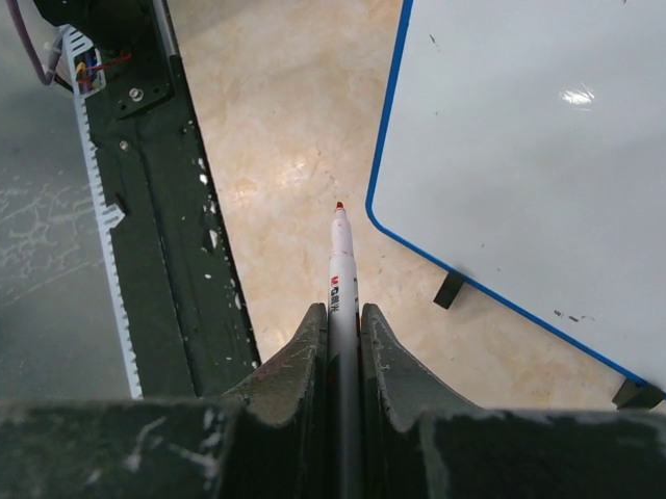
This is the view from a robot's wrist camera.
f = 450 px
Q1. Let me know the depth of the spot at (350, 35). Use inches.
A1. 16.6 in

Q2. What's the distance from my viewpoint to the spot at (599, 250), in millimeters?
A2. 246 mm

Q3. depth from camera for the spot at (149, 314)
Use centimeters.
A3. 43.3 cm

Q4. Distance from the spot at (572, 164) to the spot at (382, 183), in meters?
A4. 0.130 m

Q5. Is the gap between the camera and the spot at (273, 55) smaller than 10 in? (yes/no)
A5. no

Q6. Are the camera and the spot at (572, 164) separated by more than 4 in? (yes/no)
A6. yes

